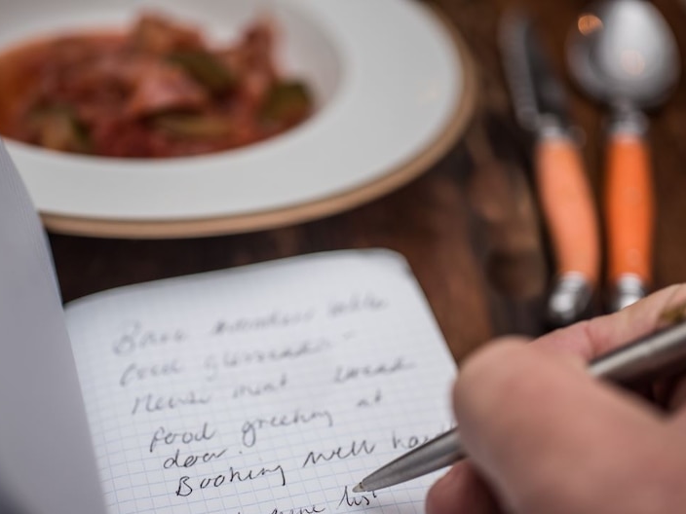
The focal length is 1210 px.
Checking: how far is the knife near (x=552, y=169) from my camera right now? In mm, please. approximately 575 millimetres
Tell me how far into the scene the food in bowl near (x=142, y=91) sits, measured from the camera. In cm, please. approximately 60.6 centimetres
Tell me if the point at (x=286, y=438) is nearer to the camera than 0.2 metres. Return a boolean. false
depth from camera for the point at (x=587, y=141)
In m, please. approximately 0.626 metres
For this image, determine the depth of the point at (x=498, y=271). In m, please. approximately 0.556 metres
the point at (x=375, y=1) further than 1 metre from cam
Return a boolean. false
